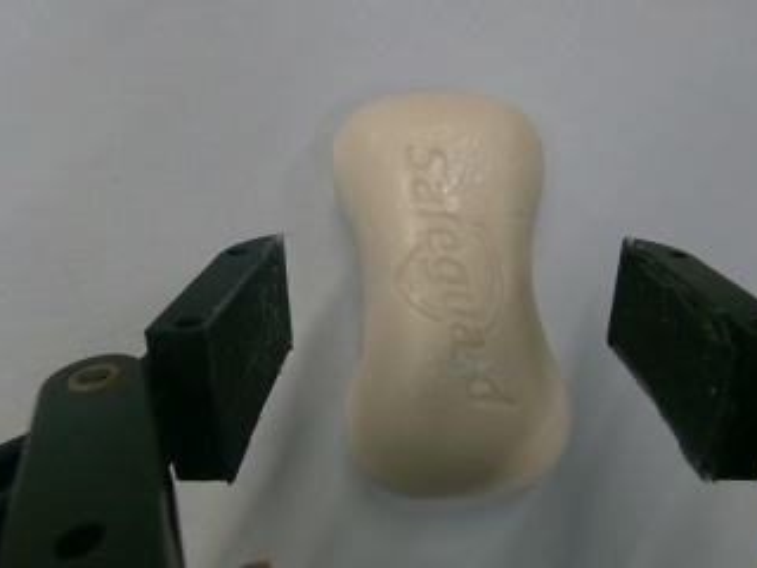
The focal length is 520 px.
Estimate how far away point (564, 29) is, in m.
0.150
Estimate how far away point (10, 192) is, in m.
0.131
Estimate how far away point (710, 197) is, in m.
0.147
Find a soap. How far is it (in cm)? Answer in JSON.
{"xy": [453, 294], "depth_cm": 10.8}
